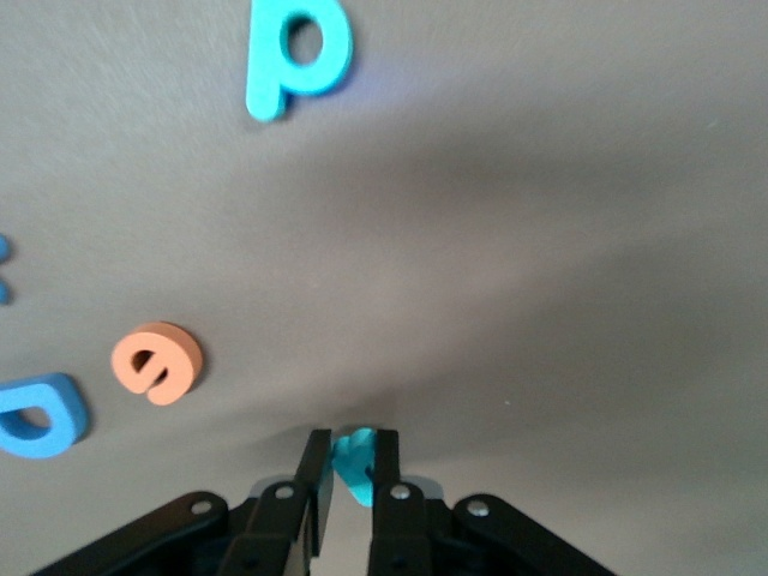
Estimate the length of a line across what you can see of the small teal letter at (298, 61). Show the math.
True span ≈ 2.6 cm
Endpoints: (249, 61), (351, 61)
Span in pixels = 351 - 249 = 102 px
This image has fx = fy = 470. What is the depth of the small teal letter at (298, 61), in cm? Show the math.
Distance = focal length · true span / span in pixels = 470 · 2.6 / 102 = 12.0 cm
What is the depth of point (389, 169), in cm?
13.2
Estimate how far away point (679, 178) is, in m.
0.133
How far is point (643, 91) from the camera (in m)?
0.125
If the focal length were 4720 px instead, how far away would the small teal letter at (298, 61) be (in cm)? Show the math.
Distance = focal length · true span / span in pixels = 4720 · 2.6 / 102 = 120.3 cm
